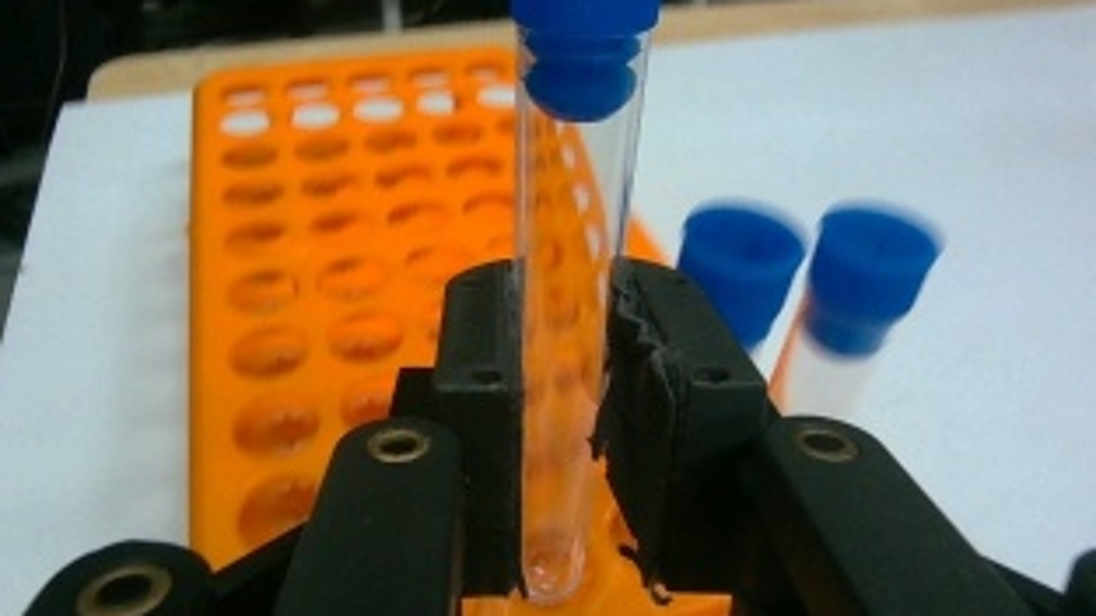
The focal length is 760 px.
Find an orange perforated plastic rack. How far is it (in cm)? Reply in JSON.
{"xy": [351, 194], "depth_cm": 22.9}
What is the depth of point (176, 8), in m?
1.834
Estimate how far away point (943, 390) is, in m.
0.241
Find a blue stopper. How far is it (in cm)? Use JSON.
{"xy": [877, 250], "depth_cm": 10.8}
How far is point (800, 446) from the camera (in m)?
0.073
